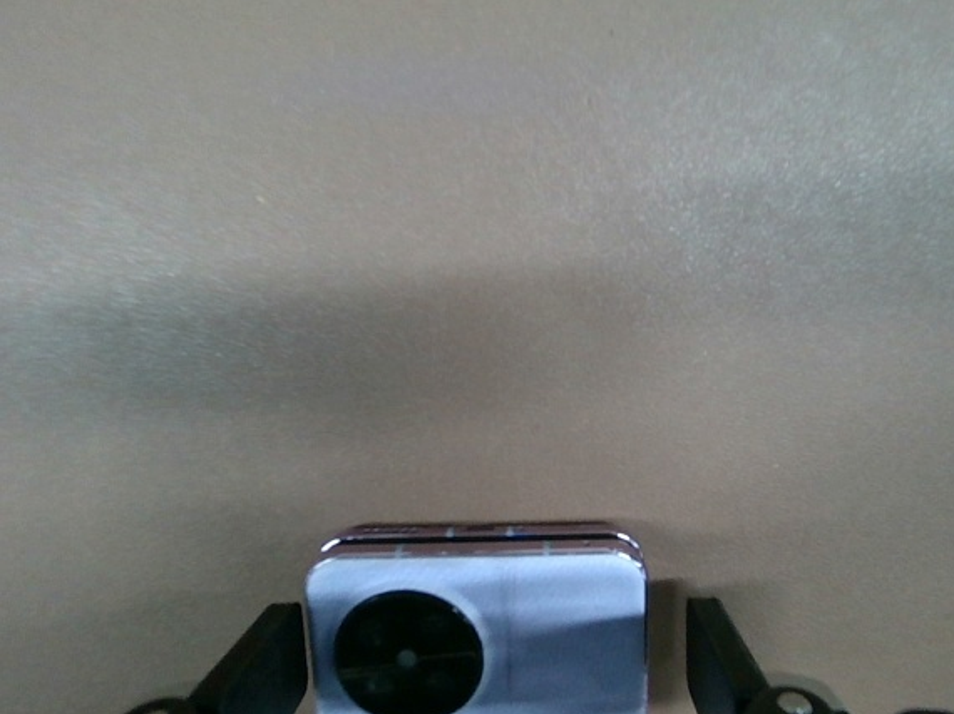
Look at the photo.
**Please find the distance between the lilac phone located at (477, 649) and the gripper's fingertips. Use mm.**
About 27 mm

